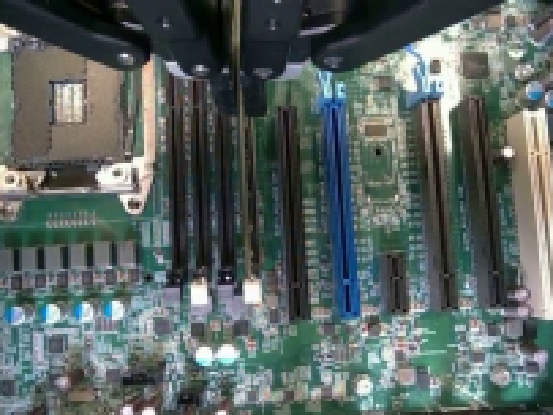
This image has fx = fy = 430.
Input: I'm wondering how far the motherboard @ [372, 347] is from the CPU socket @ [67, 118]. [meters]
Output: 0.168
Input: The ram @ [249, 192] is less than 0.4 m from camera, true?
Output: yes
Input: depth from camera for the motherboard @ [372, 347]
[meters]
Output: 0.181
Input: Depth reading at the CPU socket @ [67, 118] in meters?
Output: 0.192
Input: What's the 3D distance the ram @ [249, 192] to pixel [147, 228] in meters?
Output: 0.047
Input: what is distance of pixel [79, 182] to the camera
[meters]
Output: 0.188
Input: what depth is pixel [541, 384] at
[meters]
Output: 0.179
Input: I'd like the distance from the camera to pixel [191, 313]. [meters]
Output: 0.180
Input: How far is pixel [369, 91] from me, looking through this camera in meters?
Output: 0.195
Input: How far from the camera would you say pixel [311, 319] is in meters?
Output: 0.183
